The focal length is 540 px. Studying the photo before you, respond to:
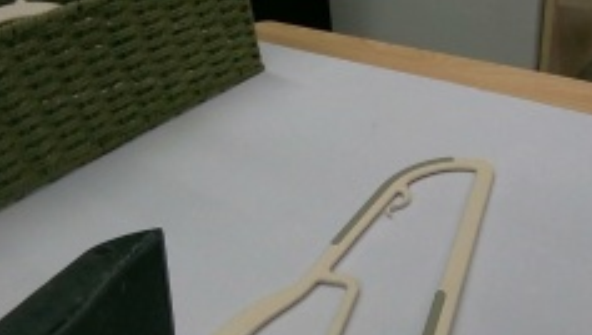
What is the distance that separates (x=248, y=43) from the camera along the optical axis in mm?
560

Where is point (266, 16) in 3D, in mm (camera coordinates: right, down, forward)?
(-75, -405, 1529)

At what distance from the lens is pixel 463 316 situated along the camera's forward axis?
0.27m

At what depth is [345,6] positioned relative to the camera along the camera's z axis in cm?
179.7

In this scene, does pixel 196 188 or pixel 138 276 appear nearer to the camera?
pixel 138 276

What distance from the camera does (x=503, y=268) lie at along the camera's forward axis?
291 millimetres

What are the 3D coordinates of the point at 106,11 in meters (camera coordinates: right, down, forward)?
(-0.148, -0.122, 0.462)

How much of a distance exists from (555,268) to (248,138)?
0.27 metres

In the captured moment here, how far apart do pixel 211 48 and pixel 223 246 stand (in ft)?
0.79

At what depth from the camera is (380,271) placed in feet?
1.01

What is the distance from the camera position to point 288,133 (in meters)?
0.47

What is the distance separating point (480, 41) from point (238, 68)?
3.918 feet

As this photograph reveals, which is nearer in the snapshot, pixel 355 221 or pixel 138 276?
pixel 138 276

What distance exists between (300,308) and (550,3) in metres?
1.39

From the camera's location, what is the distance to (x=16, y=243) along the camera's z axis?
15.83 inches

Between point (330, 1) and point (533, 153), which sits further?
point (330, 1)

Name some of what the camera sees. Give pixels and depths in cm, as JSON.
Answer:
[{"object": "basket", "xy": [21, 93], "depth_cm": 43.3}]

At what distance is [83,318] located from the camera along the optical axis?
0.07 metres
